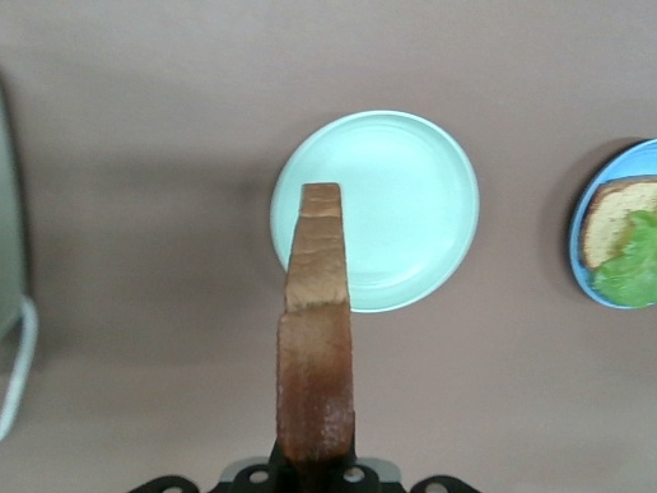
Input: What distance separates the mint-green plate located at column 374, row 210 from the camera?
a) 0.484 m
b) 0.273 m
c) 0.154 m
Output: a
Input: Say how far the spot at pixel column 287, row 219 is from the mint-green plate located at column 374, row 210.
a) 0.059 m
b) 0.087 m
c) 0.129 m
d) 0.191 m
Output: b
Input: Need to know if the spot at pixel column 428, row 101 is further from the camera than the spot at pixel column 190, row 415.
a) Yes
b) No
Output: b
Input: The spot at pixel column 430, row 377 or the spot at pixel column 252, row 194, farther from camera?
a) the spot at pixel column 430, row 377
b) the spot at pixel column 252, row 194
Output: a
Input: closer one? the spot at pixel column 498, row 422 / the spot at pixel column 287, row 219
a) the spot at pixel column 498, row 422
b) the spot at pixel column 287, row 219
Output: b
Input: Find the real distance, not the image one, between the spot at pixel column 157, row 134 and the spot at pixel column 430, row 377.
a) 0.393 m
b) 0.800 m
Output: a
Input: Please compute the straight-line distance between the spot at pixel column 498, row 422 and the spot at pixel column 428, row 101.
a) 0.061 m
b) 0.411 m
c) 0.218 m
d) 0.116 m
Output: b
Input: Depth estimate for the spot at pixel column 157, row 134, please.
a) 0.431 m
b) 0.667 m
Output: a
